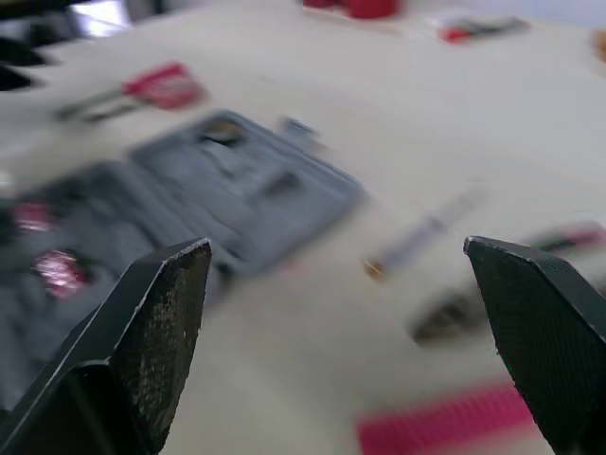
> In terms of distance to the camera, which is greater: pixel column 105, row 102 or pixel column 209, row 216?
Pixel column 105, row 102.
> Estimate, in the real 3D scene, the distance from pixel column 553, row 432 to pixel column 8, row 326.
278 mm.
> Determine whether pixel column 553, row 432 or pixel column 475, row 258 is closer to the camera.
Pixel column 553, row 432.
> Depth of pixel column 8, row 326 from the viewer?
225 mm.
